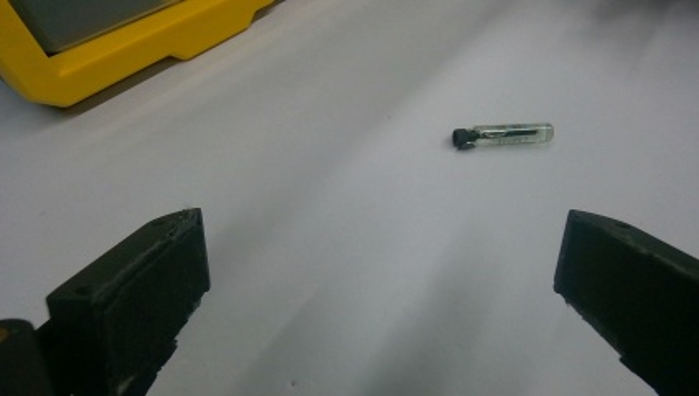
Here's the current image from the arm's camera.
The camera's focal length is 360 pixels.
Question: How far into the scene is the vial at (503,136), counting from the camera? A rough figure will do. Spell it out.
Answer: eighteen centimetres

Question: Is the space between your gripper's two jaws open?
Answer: Yes, the two jaws are apart with nothing held between them.

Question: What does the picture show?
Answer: It shows a small clear vial with a black cap lying on a white surface, with part of a yellow-edged object at the top left and two dark gripper jaws in the foreground.

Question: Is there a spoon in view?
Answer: No, there is no spoon in view.

